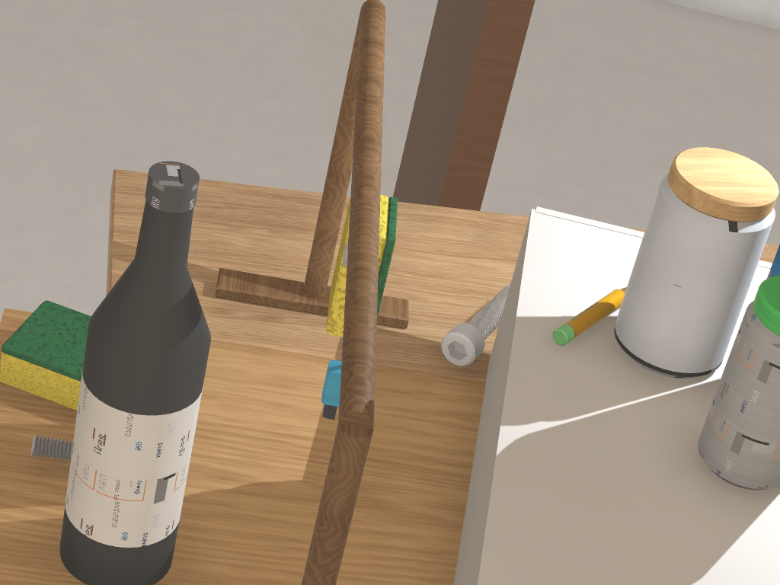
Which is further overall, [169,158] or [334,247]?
[169,158]

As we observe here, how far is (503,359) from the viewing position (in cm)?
136.6

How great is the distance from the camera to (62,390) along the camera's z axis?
1.378 m

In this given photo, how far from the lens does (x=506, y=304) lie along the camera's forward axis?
149.6 centimetres

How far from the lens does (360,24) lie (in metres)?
1.384

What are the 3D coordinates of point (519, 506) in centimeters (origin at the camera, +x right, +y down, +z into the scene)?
(8.0, 13.2, 116.1)

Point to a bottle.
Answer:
[139,401]

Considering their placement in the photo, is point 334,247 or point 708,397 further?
point 334,247

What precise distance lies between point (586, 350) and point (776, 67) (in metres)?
3.013

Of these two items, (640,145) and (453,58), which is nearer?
(453,58)

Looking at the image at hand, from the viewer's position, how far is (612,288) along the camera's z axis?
4.559ft

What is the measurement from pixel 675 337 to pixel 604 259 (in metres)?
0.152

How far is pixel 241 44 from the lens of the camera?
3.781 m

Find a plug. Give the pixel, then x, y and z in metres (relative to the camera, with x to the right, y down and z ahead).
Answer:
(331, 389), at (-0.034, 0.057, 1.097)

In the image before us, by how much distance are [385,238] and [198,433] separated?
0.796 ft

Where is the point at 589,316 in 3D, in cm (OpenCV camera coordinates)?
(14.1, 1.7, 133.0)

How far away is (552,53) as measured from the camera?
4026 millimetres

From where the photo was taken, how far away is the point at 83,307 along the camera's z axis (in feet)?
9.677

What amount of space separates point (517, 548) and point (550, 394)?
0.536 feet
